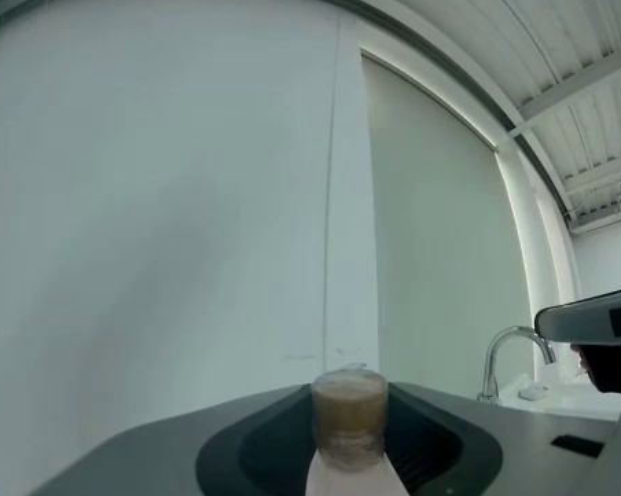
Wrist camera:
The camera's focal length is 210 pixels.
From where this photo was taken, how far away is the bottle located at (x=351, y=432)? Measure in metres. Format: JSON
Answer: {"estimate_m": 0.069}
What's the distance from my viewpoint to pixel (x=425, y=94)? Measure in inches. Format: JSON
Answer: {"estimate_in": 44.3}
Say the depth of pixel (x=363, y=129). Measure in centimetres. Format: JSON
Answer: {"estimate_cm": 46.4}
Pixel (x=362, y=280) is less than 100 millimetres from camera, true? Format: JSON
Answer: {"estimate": false}
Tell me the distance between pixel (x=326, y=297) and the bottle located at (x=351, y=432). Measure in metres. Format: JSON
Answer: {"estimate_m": 0.232}
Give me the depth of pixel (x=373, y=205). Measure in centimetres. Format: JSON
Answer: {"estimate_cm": 38.9}
